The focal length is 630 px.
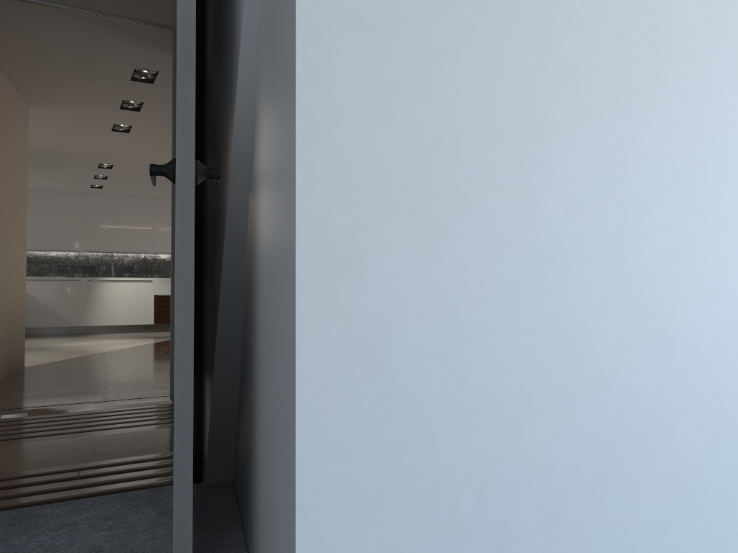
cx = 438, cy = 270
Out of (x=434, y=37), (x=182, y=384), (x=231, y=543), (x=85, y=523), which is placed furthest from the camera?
(x=85, y=523)

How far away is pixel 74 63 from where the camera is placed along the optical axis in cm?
496

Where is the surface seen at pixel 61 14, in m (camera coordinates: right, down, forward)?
(-2.44, -1.66, 4.10)

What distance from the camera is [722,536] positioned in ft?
3.97

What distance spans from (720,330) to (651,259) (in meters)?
0.21

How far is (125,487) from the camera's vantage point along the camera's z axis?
2228mm

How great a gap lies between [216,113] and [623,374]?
4.85ft

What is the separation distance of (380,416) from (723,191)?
0.80 meters

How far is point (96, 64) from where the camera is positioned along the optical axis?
500cm

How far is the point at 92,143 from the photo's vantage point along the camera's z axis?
299 inches

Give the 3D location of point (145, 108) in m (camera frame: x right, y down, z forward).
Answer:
(-2.85, -1.58, 6.18)

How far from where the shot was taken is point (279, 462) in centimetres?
108

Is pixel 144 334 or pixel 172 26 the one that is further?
pixel 144 334

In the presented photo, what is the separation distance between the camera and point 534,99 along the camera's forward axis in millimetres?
1085

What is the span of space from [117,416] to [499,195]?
3.26 metres

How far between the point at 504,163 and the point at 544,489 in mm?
551

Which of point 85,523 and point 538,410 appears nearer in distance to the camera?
point 538,410

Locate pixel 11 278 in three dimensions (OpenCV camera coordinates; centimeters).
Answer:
(-372, 7, 552)

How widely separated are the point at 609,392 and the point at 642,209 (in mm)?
338

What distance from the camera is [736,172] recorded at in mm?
1259

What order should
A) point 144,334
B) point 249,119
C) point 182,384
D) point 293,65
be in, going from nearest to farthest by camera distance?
point 293,65 → point 182,384 → point 249,119 → point 144,334

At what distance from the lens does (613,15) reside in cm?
116

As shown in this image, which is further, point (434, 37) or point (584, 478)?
point (584, 478)
